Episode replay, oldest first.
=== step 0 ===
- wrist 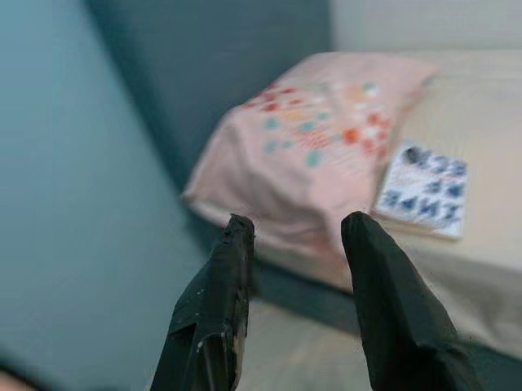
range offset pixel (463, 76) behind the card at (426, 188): 28.6 cm.
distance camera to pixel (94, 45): 55.6 cm.
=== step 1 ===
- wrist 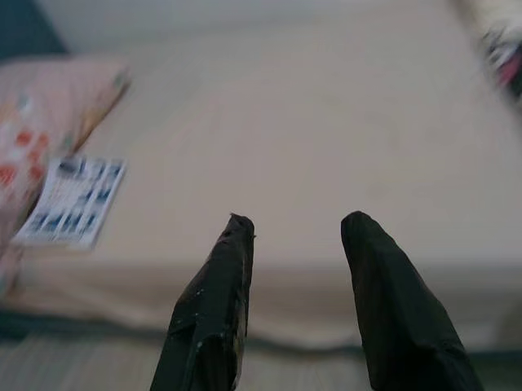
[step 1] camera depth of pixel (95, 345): 90.4 cm.
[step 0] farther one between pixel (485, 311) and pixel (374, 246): Pixel (485, 311).
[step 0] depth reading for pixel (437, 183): 63.4 cm.
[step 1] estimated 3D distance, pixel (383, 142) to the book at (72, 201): 58.8 cm.
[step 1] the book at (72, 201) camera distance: 62.7 cm.
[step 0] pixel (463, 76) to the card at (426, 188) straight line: 48.8 cm.
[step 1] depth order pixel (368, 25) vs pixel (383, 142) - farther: Pixel (368, 25).
